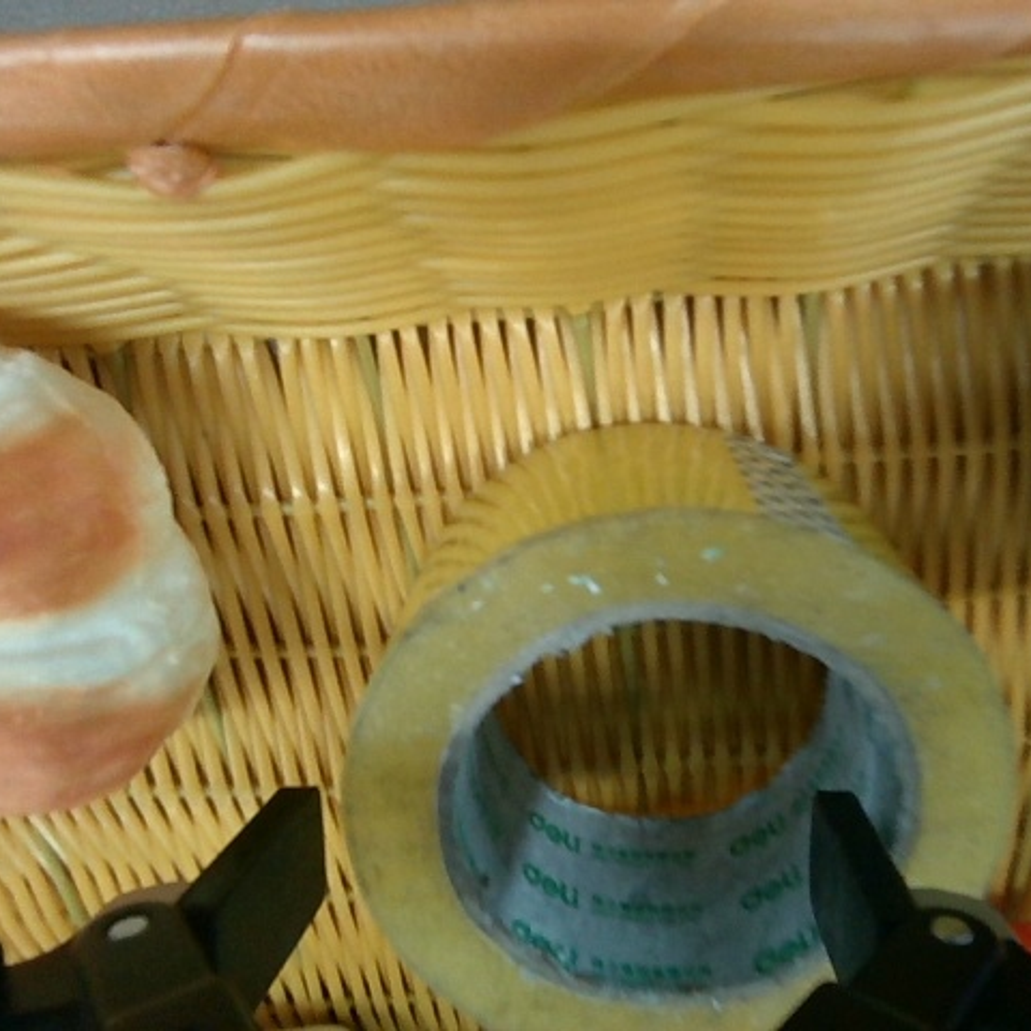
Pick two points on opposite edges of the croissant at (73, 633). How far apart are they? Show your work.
True size: about 7.0 cm
Opposite edges: (73, 379), (73, 806)
Apparent size = 806 - 379 = 427 px
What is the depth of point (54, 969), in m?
0.10
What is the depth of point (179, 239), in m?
0.12
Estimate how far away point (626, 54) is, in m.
0.09
